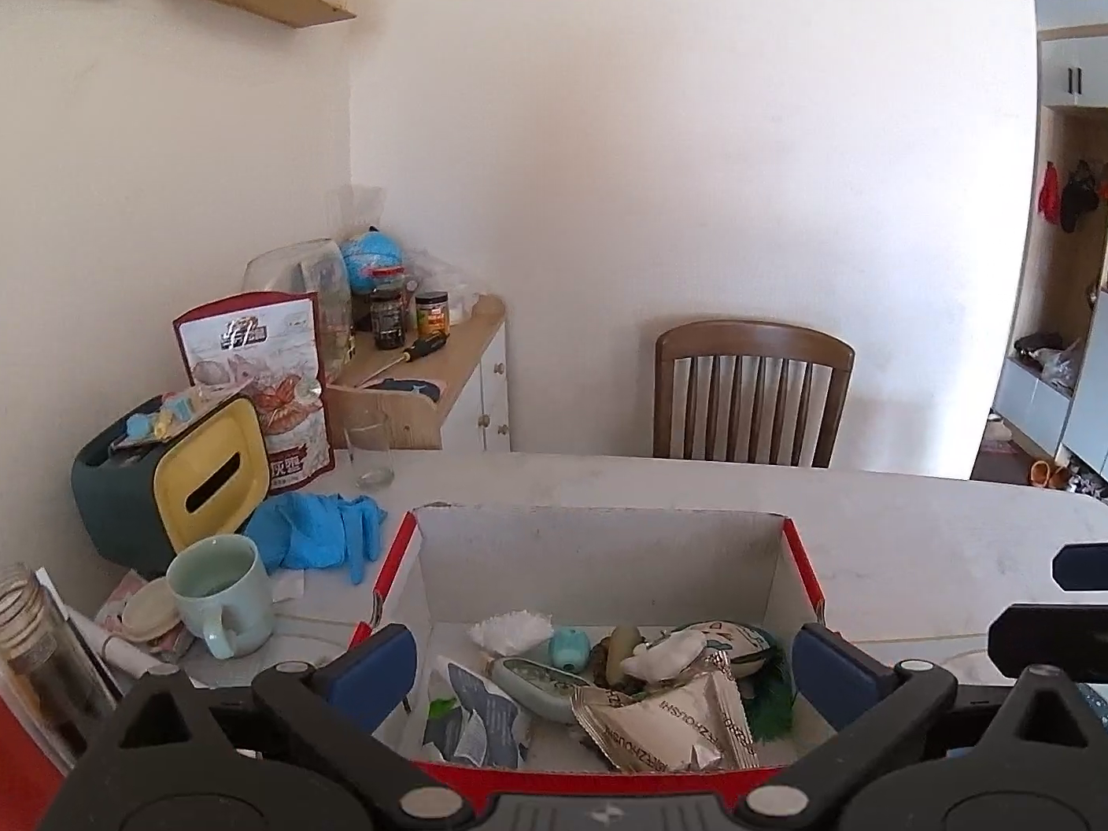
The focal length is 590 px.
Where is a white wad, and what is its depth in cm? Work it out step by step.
Location: (511, 628)
Opposite edges: (471, 641), (553, 625)
Apparent span = √((553 − 471)² + (641 − 625)²) = 84 px
Physical span ≈ 6.3 cm
Depth = focal length × physical span / apparent span = 590 × 6.3 / 84 = 44.2 cm
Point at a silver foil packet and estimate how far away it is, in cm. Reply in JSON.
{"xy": [666, 723], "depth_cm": 30.0}
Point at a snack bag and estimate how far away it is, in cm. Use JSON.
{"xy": [256, 373], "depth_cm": 55.2}
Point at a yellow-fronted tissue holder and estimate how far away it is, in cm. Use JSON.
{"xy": [179, 475], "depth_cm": 42.3}
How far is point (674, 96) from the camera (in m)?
1.010
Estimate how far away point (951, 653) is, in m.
0.429
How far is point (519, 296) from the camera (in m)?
1.232
